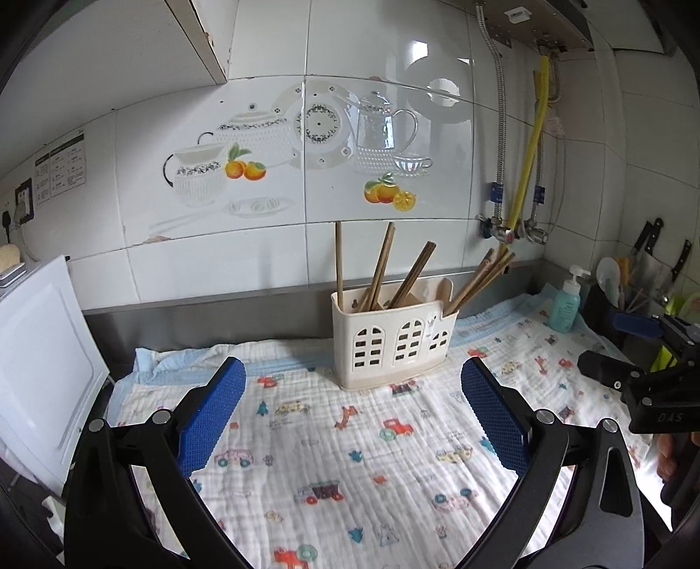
From where the picture was taken, the spot at x=252, y=303 is about 430 mm away.
In the depth comparison of the printed cloth near x=341, y=460 and the spot at x=290, y=146, the closer one is the printed cloth near x=341, y=460.
The range from the camera to the spot at x=386, y=220 is 468 mm.
